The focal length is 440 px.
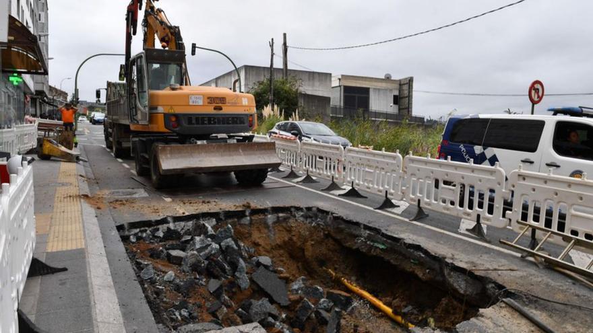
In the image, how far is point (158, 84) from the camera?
10.9 metres

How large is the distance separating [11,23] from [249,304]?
308 inches

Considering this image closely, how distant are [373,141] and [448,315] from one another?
1263 centimetres

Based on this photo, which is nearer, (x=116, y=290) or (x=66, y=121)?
(x=116, y=290)

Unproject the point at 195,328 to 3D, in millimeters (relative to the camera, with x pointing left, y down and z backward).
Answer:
(937, 1511, -4102)

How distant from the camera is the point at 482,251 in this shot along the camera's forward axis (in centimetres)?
607

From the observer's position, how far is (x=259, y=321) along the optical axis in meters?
5.09

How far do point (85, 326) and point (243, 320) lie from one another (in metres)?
1.97

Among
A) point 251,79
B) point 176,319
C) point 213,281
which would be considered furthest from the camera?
point 251,79

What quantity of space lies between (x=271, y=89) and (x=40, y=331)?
91.7 ft

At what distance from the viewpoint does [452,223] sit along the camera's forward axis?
25.1 feet

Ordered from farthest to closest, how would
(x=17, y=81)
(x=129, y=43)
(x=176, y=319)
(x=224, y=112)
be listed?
(x=17, y=81) > (x=129, y=43) > (x=224, y=112) > (x=176, y=319)

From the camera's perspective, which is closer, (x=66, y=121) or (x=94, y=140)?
(x=66, y=121)

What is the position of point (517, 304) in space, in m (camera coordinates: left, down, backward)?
(-2.20, 1.38, -4.39)

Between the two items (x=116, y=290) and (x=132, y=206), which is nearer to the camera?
(x=116, y=290)

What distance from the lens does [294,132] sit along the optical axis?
654 inches

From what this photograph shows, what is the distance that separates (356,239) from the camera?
23.5 ft

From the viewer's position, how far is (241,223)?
7691 millimetres

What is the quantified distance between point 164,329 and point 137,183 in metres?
7.47

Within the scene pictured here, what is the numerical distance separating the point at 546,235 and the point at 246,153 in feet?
21.5

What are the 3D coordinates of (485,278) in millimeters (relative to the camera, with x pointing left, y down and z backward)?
(-2178, 1297, -5082)

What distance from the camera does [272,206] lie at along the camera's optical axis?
27.1ft

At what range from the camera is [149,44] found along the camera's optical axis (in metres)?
13.1
